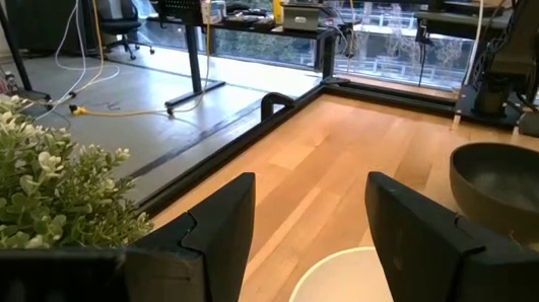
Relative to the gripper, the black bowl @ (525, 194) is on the right.
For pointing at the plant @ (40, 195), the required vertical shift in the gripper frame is down.
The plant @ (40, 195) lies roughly 159 mm from the fingertips.
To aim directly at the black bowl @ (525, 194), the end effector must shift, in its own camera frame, down.
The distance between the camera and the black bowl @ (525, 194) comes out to 420 mm.
